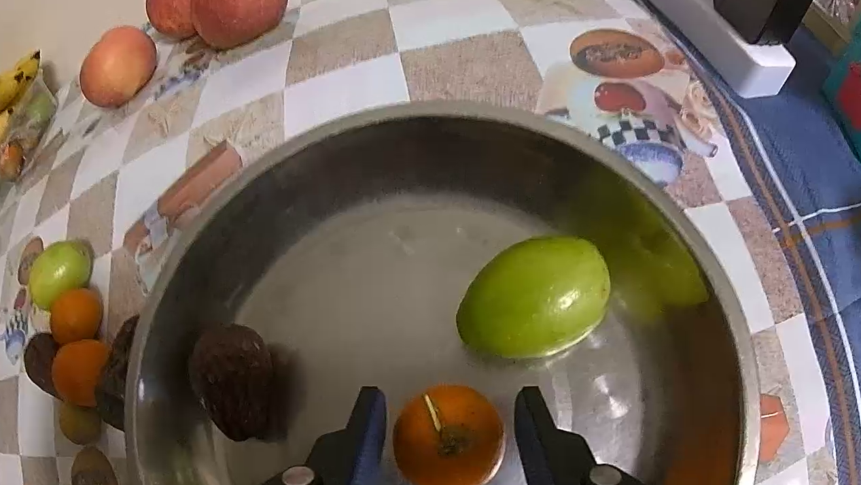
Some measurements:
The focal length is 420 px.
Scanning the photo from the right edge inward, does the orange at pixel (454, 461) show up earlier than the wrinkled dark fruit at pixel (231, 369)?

yes

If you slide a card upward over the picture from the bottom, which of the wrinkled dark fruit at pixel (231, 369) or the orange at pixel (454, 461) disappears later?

the wrinkled dark fruit

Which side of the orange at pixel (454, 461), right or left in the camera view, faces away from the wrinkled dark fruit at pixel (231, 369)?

right

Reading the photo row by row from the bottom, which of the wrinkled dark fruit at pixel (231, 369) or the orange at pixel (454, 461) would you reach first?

the orange

